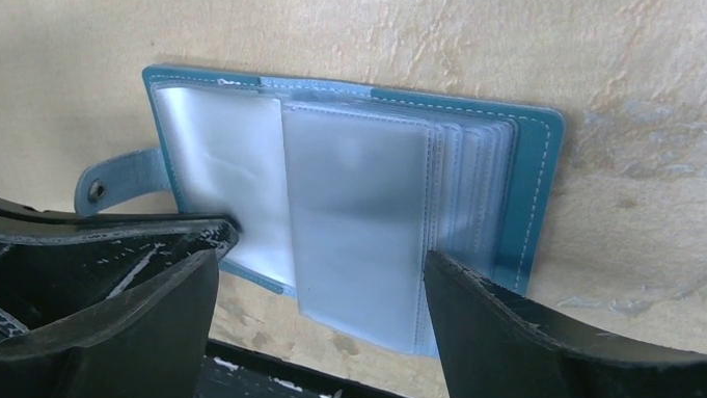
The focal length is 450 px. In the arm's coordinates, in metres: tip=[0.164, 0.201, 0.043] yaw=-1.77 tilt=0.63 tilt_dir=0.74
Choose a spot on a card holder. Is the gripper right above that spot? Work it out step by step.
Card holder: at (360, 175)
Going straight down, the gripper lands at: (351, 233)
Error right in the picture ≈ 0.003 m
Error up in the picture ≈ 0.025 m
Picture right, in the arm's axes = (cos(yaw), sin(yaw)) = (cos(-1.77), sin(-1.77)) = (-0.198, -0.980)
Picture up, in the arm's axes = (-sin(yaw), cos(yaw)) = (0.980, -0.198)
Move = error right × picture right + error up × picture up = 0.003 × (-0.198, -0.980) + 0.025 × (0.980, -0.198) = (0.024, -0.008) m
New position = tip + move = (0.164, 0.201) + (0.024, -0.008) = (0.188, 0.193) m
Distance to move = √(0.024² + (-0.008)²) = 0.025 m
Lined up (within 0.02 m)? 0.025 ≥ 0.02, so no
